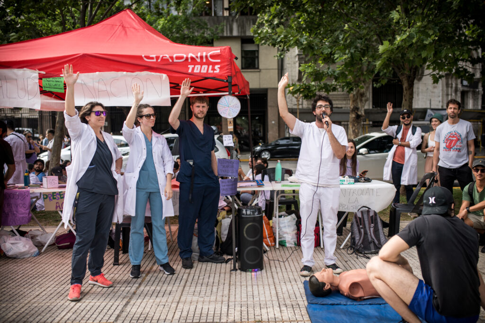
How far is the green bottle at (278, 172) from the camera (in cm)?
622.3
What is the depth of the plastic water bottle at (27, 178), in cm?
623.8
